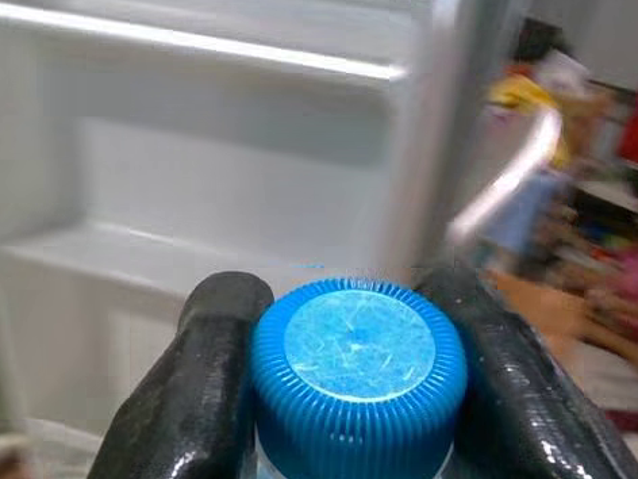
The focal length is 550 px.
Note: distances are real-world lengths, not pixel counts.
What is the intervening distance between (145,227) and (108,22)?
0.191 meters

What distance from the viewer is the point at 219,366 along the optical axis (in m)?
0.066

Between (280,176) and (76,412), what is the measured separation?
37.8 cm

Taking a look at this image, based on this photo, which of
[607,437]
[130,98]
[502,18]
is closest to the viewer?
[607,437]

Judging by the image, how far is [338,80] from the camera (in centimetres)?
35.2

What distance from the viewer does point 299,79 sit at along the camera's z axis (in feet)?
1.287

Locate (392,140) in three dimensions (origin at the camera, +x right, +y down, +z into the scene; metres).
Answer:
(0.052, -0.070, 0.391)

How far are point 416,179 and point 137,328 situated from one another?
34.8cm

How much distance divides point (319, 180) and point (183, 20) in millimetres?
150

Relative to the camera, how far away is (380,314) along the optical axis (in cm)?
7.8

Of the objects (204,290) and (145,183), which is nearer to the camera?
(204,290)

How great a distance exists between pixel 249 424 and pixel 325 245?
1.258 feet

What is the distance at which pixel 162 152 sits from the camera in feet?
1.480

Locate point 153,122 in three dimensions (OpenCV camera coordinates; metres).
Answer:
(-0.135, -0.095, 0.441)

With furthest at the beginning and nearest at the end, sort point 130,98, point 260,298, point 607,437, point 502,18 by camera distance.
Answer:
point 130,98, point 502,18, point 260,298, point 607,437

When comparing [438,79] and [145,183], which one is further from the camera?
[145,183]

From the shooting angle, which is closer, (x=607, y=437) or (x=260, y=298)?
(x=607, y=437)

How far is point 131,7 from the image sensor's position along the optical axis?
34.3cm

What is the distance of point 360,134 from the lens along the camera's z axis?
0.399 metres

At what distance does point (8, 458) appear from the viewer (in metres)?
0.699

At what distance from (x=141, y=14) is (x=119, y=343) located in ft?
1.178

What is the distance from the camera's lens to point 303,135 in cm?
41.2

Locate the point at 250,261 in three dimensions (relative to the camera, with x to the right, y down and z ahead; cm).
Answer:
(-5.9, 2.0, 46.9)
